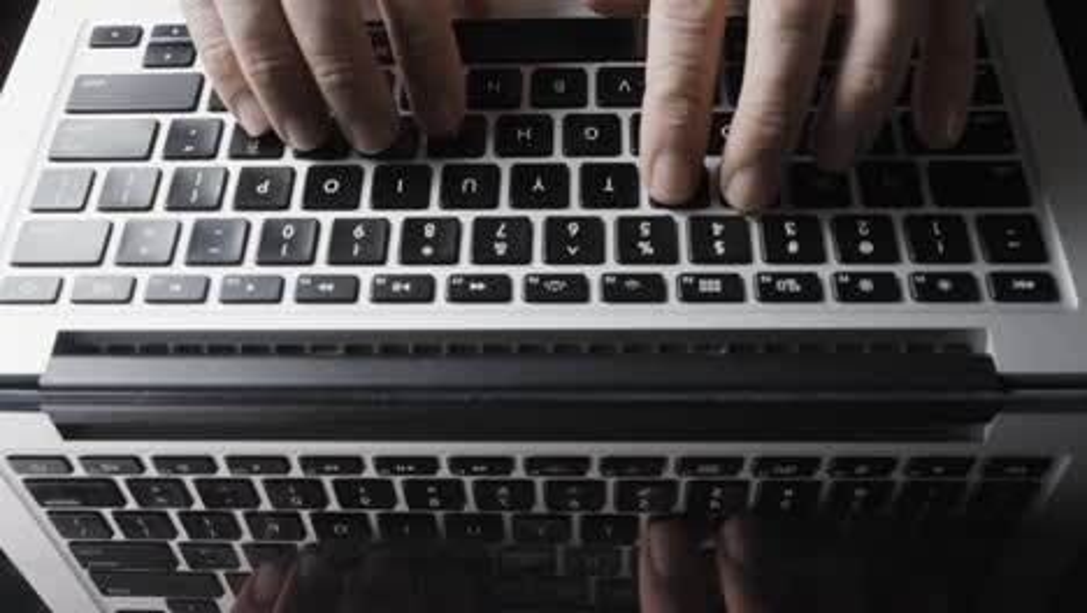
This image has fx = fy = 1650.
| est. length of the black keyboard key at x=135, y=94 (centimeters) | 4.0 |
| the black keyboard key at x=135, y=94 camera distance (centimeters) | 48.8 |
